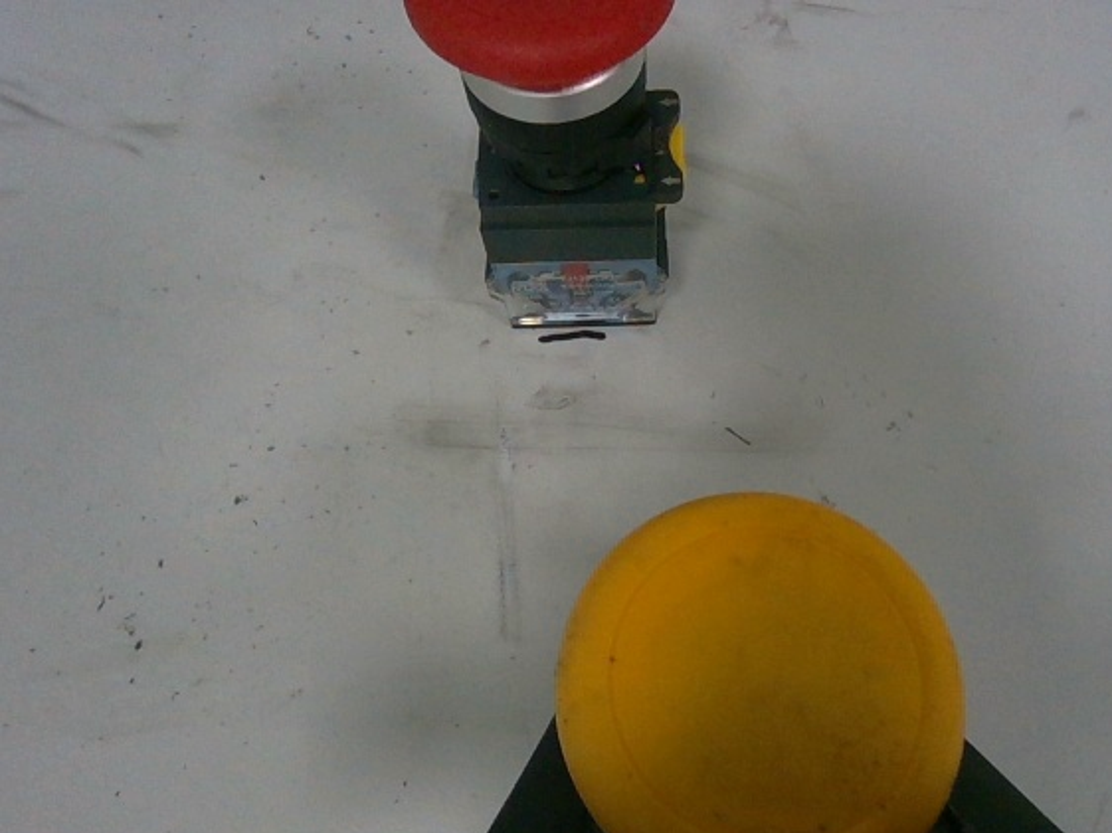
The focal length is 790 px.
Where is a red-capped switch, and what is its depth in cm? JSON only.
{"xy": [578, 167], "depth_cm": 12.9}
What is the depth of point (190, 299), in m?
0.18
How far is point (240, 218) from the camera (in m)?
0.18
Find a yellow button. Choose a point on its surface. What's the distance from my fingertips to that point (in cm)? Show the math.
Where the fingertips would meet: pixel (696, 661), depth ≈ 10.0 cm
Yellow button: pixel (762, 687), depth ≈ 6.8 cm
Ahead = object depth − fingertip depth = 6.8 − 10.0 = -3.2 cm
Right of the fingertips ≈ 0.3 cm
Down from the fingertips ≈ -0.5 cm
Total distance = √(ahead² + right² + down²) = √((-3.2)² + 0.3² + (-0.5)²) = 3.3 cm
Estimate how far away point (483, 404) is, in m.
0.17
